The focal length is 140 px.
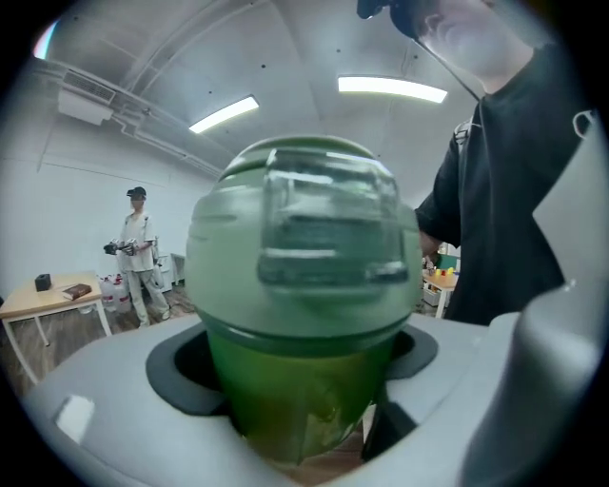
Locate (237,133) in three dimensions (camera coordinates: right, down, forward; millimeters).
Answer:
(-1558, -2637, 2863)

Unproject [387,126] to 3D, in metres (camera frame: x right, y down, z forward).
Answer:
(1.889, -2.490, 2.349)

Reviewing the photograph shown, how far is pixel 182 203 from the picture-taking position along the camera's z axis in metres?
2.697

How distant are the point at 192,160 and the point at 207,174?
882mm

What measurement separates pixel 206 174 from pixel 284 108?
2.543 m

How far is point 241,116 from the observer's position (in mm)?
2302

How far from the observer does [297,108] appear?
2.207m

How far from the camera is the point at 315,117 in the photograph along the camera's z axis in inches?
96.16

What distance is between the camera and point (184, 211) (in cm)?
277.4

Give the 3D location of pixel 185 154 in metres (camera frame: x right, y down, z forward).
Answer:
(-2.278, -1.702, 2.102)

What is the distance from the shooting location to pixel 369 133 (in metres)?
2.731

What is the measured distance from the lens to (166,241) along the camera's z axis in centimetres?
242.8

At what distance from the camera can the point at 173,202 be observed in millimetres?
2487

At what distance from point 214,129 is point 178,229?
2.492m

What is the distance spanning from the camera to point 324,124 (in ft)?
8.653
